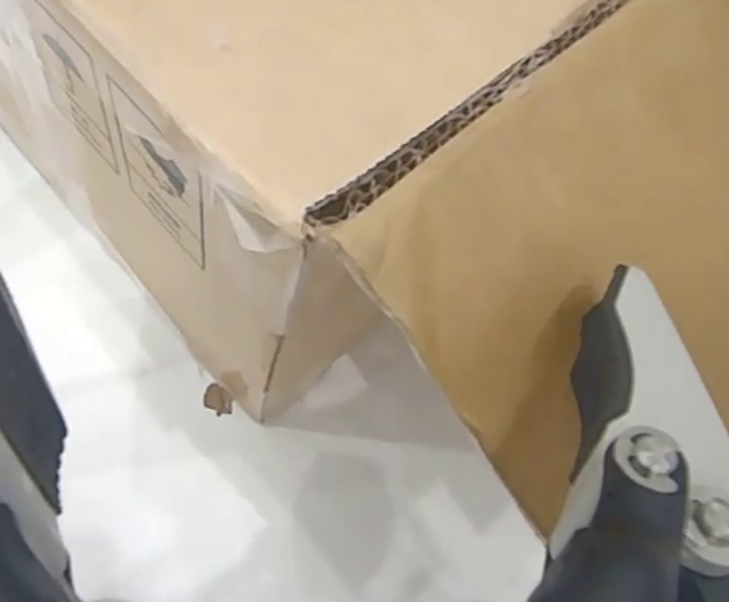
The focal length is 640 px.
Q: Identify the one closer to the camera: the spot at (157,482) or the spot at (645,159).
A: The spot at (645,159), by the look of it.
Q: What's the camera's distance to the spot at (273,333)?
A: Its depth is about 16.1 cm.
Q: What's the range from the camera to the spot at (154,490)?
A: About 24.3 cm.
